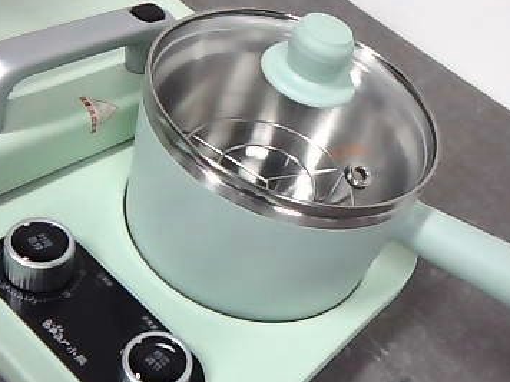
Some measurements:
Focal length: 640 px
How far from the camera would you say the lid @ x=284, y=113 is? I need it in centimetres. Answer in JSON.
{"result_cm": 33.2}

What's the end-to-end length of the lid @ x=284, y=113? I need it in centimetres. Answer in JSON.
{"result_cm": 15.2}

